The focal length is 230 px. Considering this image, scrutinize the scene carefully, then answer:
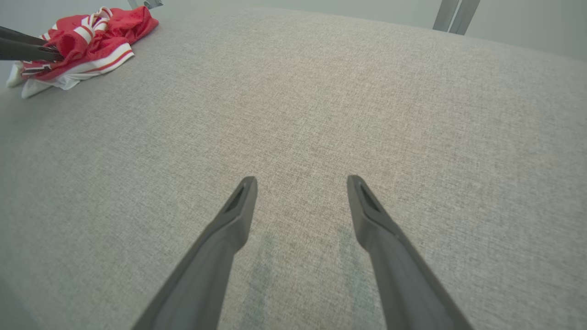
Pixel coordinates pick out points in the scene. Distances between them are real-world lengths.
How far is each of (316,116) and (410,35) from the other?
0.192 meters

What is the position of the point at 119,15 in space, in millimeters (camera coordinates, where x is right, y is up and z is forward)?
(-257, 220, 321)

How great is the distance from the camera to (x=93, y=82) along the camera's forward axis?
0.275 m

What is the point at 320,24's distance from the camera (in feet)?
1.029

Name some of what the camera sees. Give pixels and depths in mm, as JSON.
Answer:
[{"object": "pale wall", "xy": [527, 23], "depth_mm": 442}]

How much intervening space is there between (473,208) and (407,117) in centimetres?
8.4

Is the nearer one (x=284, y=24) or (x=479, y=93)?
(x=479, y=93)

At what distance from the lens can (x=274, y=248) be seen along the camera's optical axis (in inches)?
5.54

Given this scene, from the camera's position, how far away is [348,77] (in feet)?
0.738

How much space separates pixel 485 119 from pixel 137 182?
0.941 ft

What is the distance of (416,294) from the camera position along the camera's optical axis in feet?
0.199

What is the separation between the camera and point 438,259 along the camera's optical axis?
12.7 cm

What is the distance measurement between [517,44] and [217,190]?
69.5 centimetres

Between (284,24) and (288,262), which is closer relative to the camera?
(288,262)

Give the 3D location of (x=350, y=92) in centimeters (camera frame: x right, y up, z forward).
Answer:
(5.3, 6.7, 21.1)

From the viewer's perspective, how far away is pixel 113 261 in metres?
0.154

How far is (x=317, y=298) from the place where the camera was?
0.409 ft

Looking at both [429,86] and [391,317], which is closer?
[391,317]
